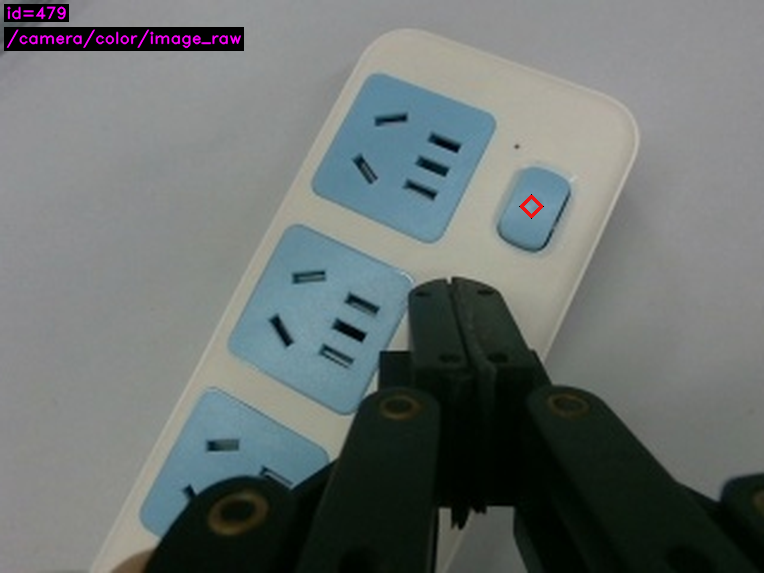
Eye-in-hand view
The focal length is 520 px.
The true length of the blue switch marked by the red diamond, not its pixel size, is 18 mm.
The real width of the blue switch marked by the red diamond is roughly 12 mm.
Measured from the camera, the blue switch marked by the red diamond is 114 mm away.
